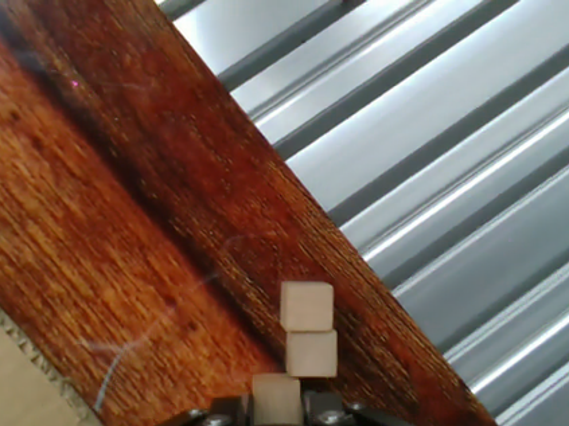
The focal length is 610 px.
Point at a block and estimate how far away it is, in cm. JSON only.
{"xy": [307, 296], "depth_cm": 25.6}
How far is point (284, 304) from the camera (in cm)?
26.1
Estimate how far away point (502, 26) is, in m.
0.29
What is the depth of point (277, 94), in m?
0.28
